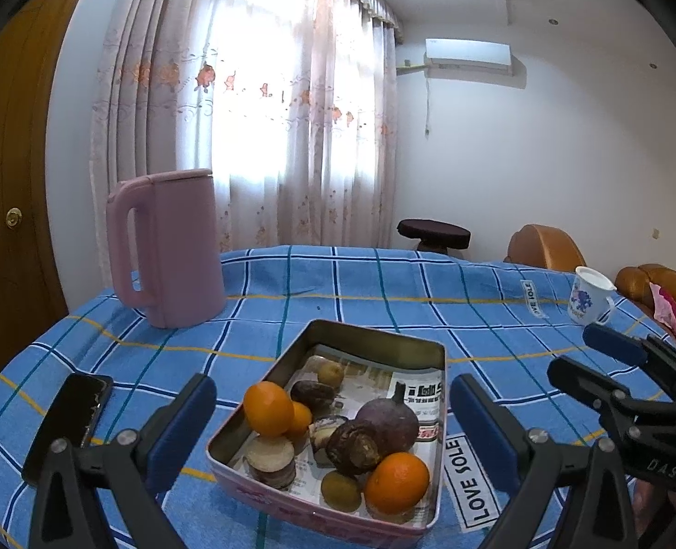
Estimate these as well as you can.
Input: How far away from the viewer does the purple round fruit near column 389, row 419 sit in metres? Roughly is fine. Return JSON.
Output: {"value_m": 0.18}
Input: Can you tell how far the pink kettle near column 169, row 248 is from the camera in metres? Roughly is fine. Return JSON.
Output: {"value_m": 0.32}
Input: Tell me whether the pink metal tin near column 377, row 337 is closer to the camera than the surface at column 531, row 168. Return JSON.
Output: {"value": true}
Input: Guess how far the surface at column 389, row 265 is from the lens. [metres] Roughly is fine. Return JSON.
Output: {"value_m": 0.49}
